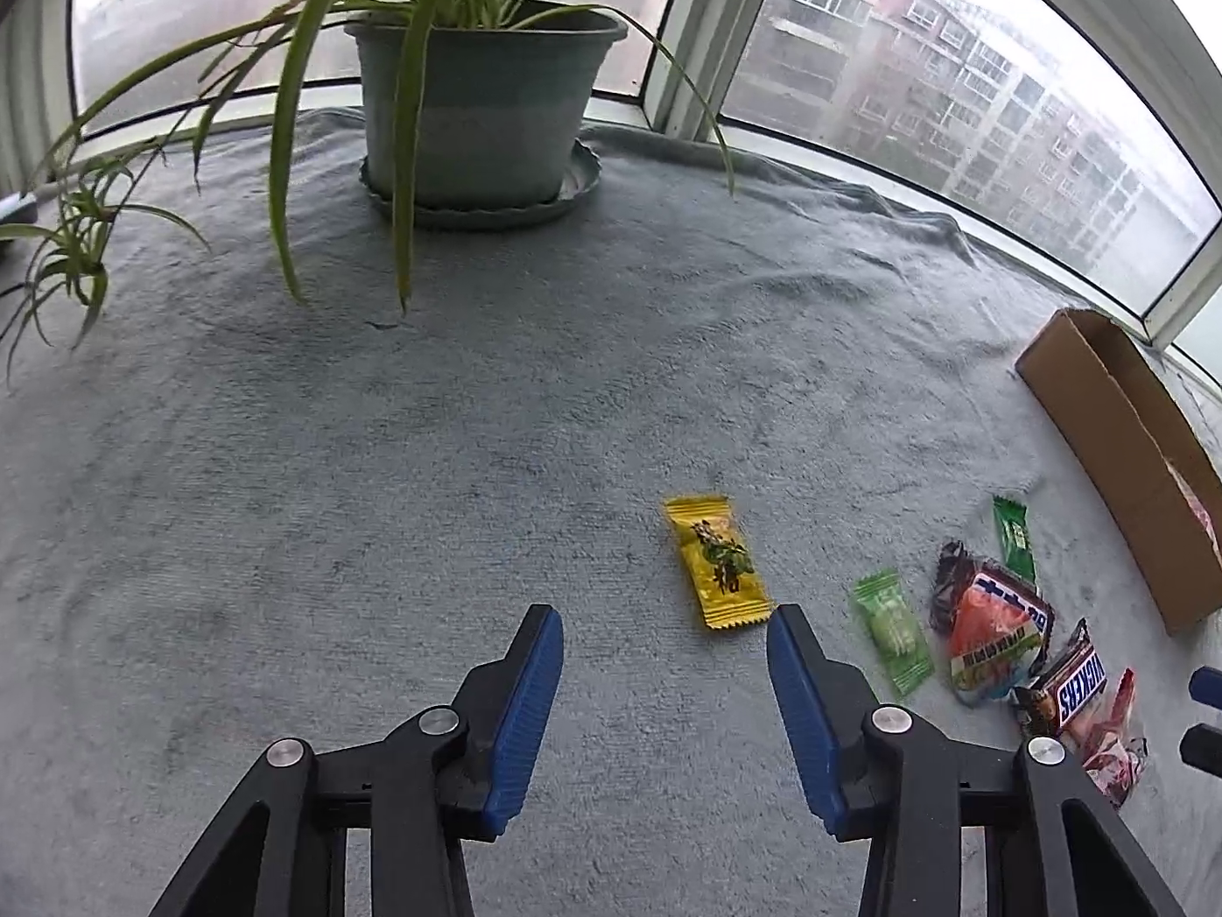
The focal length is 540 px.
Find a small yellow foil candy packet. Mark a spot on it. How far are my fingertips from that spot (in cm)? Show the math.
Where the fingertips would meet: at (664, 620), depth ≈ 13.1 cm
Small yellow foil candy packet: at (731, 594), depth ≈ 17.6 cm
Ahead = object depth - fingertip depth = 17.6 - 13.1 = 4.5 cm
Right of the fingertips ≈ 2.2 cm
Down from the fingertips ≈ 0.3 cm
Total distance = √(ahead² + right² + down²) = √(4.5² + 2.2² + 0.3²) = 5.0 cm
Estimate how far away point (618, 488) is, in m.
0.193
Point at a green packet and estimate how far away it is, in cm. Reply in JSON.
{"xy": [896, 633], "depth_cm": 18.5}
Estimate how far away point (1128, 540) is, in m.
0.279
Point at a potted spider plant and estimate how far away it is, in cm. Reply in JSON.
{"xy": [479, 76], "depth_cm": 17.9}
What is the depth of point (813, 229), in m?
0.365
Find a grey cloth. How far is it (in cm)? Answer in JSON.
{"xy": [264, 518], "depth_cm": 14.5}
